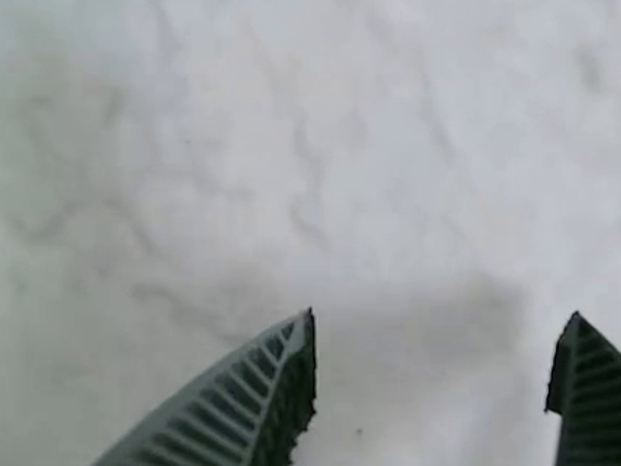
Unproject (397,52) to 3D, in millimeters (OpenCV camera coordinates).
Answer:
(17, -34, 124)

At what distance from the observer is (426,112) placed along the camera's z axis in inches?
4.88

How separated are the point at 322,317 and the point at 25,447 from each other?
0.08 meters

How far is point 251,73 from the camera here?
0.13 m

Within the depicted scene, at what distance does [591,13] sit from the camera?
114 mm

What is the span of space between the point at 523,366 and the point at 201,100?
8.3cm

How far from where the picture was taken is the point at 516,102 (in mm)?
120

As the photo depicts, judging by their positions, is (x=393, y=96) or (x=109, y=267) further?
(x=109, y=267)

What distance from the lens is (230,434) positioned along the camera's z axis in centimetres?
9.6

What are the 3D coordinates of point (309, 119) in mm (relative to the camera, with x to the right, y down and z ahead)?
(0, -23, 130)

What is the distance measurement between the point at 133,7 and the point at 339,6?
0.142ft

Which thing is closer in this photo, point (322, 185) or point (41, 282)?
point (322, 185)

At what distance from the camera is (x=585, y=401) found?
0.319ft

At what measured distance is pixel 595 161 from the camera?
0.12m

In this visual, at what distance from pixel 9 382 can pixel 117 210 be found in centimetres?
5.1

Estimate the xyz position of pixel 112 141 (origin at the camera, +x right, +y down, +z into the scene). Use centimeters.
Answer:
(-4.2, -2.0, 14.2)

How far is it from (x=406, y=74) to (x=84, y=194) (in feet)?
0.24

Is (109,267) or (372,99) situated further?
(109,267)

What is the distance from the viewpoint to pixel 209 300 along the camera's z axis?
0.467ft

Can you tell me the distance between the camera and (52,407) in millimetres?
157
